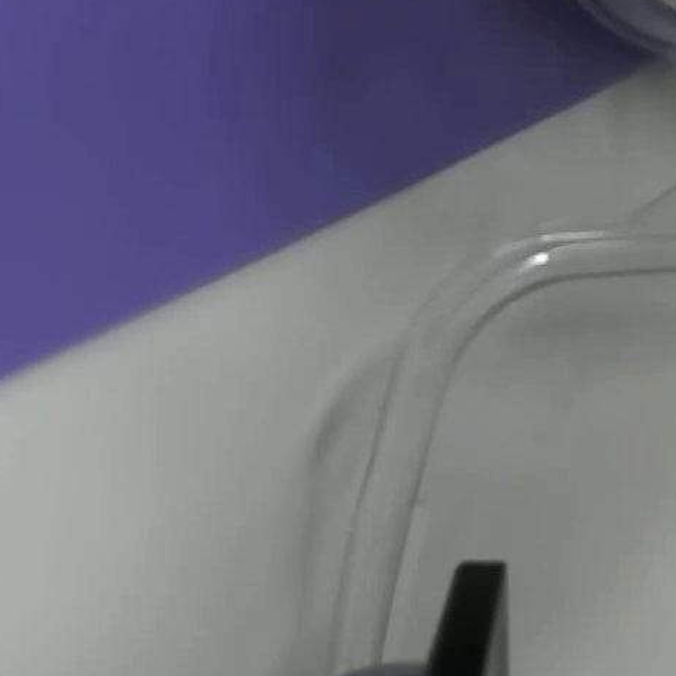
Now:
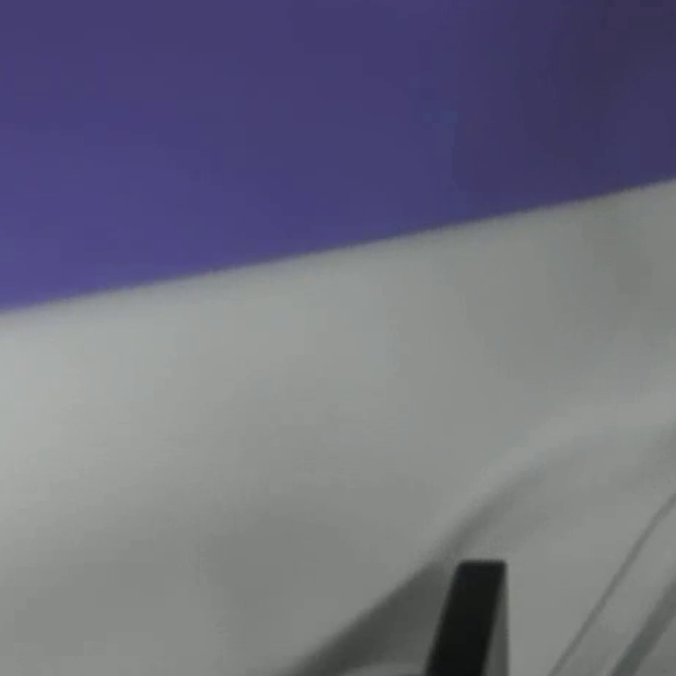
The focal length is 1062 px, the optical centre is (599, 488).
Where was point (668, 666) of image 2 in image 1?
[606, 540]
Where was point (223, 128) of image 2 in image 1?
[109, 222]
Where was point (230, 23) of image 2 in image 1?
[92, 154]
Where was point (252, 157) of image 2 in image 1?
[135, 236]
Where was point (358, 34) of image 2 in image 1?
[180, 134]
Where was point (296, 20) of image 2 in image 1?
[134, 139]
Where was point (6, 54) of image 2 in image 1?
out of view
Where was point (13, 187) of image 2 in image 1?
out of view
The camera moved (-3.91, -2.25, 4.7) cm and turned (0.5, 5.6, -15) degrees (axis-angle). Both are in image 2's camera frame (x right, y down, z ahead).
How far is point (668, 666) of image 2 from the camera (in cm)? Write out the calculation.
Same point in image 1: (606, 540)
Lens distortion: small
Without the rotation = (606, 540) rotated by (-0.5, -5.6, 15) degrees = (488, 536)
Disparity in x = 488 - 668 = -180 px
Pixels from centre = 488 - 599 = -111 px
Depth = (focal length * move right - pixels from centre * move ahead) / disparity = (1062 * (-3.91) - (-111) * 4.7) / (-180) = (-4152.42 - (-521.7)) / (-180) = -3630.72 / (-180) = 20.2 cm
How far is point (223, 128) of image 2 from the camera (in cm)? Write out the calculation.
Same point in image 1: (109, 222)
Lens distortion: small
Without the rotation = (109, 222) rotated by (-0.5, -5.6, 15) degrees = (70, 82)
Disparity in x = 70 - 223 = -153 px
Pixels from centre = 70 - 599 = -529 px
Depth = (focal length * move right - pixels from centre * move ahead) / disparity = (1062 * (-3.91) - (-529) * 4.7) / (-153) = (-4152.42 - (-2486.3)) / (-153) = -1666.12 / (-153) = 10.9 cm
